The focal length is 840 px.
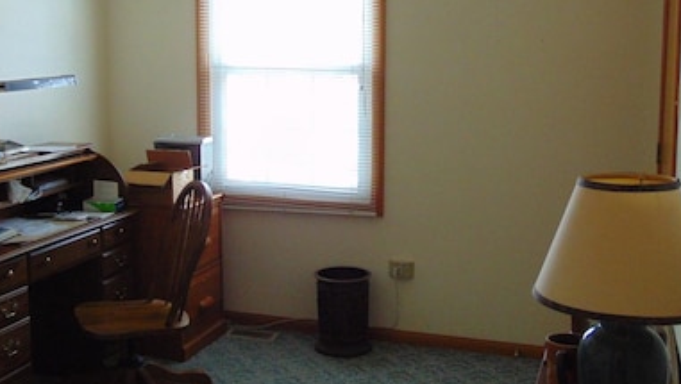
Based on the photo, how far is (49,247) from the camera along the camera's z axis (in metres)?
3.27

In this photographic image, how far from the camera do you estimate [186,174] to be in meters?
4.07

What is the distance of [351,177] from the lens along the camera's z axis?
14.3ft

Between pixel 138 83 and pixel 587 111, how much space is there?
2.34 m

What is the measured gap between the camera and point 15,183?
3466 millimetres

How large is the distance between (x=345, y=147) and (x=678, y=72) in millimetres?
1742

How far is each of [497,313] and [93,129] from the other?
2338 millimetres

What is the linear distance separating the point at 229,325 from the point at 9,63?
1805mm

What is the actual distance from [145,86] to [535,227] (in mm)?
2181

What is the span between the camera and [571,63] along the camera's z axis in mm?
3978

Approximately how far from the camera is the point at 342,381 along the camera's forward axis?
12.7ft

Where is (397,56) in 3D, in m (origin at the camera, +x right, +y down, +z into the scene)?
(0.28, -0.67, 4.19)

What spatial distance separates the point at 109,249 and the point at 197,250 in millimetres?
620

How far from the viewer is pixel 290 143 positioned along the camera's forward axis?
14.5ft

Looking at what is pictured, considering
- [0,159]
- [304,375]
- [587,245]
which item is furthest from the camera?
[304,375]

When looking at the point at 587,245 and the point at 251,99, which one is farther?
the point at 251,99

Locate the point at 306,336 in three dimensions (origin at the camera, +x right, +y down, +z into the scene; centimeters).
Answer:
(-18, 75, 446)

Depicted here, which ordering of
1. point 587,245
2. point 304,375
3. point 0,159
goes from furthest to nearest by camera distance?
point 304,375, point 0,159, point 587,245

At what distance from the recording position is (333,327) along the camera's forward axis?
4.20 metres

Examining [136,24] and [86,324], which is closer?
[86,324]

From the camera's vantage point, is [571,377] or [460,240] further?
[460,240]

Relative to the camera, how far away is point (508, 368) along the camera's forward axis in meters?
4.09

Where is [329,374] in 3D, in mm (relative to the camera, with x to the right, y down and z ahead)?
(-55, 841, 3962)
